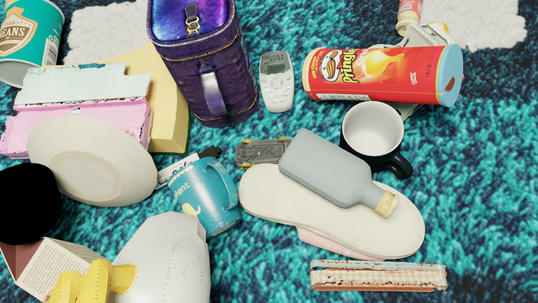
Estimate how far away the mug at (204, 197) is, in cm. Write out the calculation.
Edge pixels: (188, 163), (228, 229)
True size ≈ 11.3 cm
Apparent size = sqrt((228 - 188)^2 + (229 - 163)^2) = 77 px
Focal length ≈ 390 px
Depth = focal length * true size / apparent size = 390 * 11.3 / 77 = 57.2 cm
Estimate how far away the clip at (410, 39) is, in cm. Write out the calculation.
Edge pixels: (442, 22), (403, 120)
True size ≈ 16.8 cm
Apparent size = sqrt((442 - 403)^2 + (120 - 22)^2) = 105 px
Depth = focal length * true size / apparent size = 390 * 16.8 / 105 = 62.4 cm
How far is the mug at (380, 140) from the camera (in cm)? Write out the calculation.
Edge pixels: (373, 100), (373, 172)
True size ≈ 10.6 cm
Apparent size = 172 - 100 = 72 px
Depth = focal length * true size / apparent size = 390 * 10.6 / 72 = 57.4 cm
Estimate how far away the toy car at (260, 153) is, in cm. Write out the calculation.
Edge pixels: (236, 147), (289, 143)
True size ≈ 8.7 cm
Apparent size = sqrt((289 - 236)^2 + (147 - 143)^2) = 53 px
Depth = focal length * true size / apparent size = 390 * 8.7 / 53 = 64.0 cm
